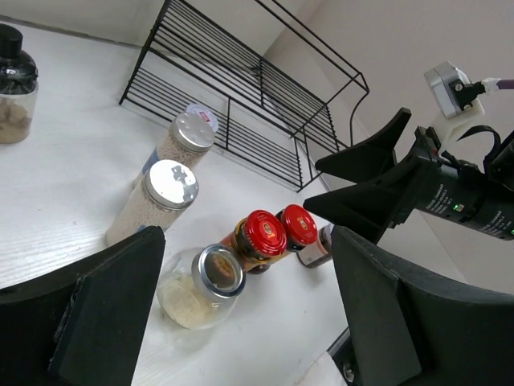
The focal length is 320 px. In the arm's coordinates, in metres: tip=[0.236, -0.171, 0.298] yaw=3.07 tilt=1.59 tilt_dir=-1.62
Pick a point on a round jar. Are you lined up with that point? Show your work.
Round jar: pixel (201, 281)
Going straight down, the gripper lands at: (87, 359)
Error right in the image: about 0.073 m
Error up in the image: about 0.071 m
Image right, in the arm's axes = (cos(yaw), sin(yaw)) = (cos(3.07), sin(3.07)) = (-0.997, 0.072)
Image up, in the arm's axes = (-sin(yaw), cos(yaw)) = (-0.072, -0.997)
Move = error right * image right + error up * image up = 0.073 * (-0.997, 0.072) + 0.071 * (-0.072, -0.997) = (-0.078, -0.066) m
New position = tip + move = (0.236, -0.171) + (-0.078, -0.066) = (0.158, -0.237) m
Distance to move = sqrt((-0.078)^2 + (-0.066)^2) = 0.102 m
Lined up (within 0.02 m)? 0.102 >= 0.02, so no
